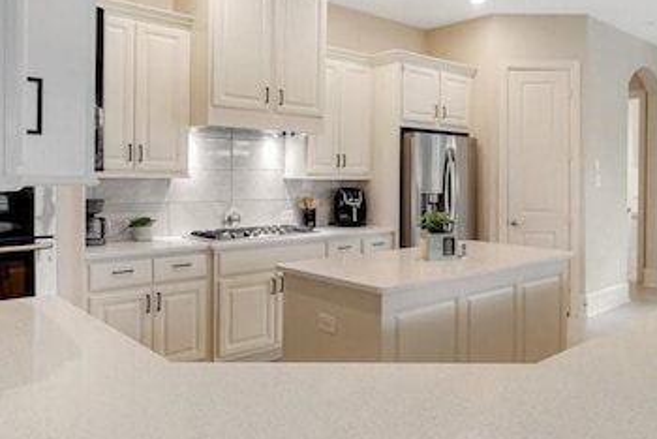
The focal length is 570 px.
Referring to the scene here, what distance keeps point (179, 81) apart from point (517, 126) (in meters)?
3.00

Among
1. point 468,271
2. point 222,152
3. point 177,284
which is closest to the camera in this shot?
point 468,271

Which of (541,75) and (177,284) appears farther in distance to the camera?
(541,75)

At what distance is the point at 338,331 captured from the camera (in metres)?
2.58

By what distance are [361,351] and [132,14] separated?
250 cm

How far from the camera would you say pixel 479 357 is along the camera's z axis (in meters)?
2.85

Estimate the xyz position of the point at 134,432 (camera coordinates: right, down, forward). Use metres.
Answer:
(-0.30, 0.33, 0.98)

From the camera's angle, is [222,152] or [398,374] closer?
[398,374]

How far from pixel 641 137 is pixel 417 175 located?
3643 millimetres

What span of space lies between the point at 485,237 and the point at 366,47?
2.08 metres

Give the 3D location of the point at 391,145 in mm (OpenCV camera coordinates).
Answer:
(538, -623, 4688)

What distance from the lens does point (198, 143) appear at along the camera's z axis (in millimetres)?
4215

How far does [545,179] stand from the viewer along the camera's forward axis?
5.08 meters

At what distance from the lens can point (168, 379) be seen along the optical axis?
1.22 m

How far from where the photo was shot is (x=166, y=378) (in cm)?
123

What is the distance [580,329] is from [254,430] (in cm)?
446

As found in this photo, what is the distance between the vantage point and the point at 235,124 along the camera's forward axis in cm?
383

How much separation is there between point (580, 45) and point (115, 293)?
430 cm

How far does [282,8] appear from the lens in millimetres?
3938

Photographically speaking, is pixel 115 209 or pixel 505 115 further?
pixel 505 115

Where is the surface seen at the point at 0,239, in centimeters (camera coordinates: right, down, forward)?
(-151, 8, 291)

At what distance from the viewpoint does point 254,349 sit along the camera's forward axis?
3.85m

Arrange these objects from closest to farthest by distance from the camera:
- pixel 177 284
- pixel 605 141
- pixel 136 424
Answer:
pixel 136 424 → pixel 177 284 → pixel 605 141
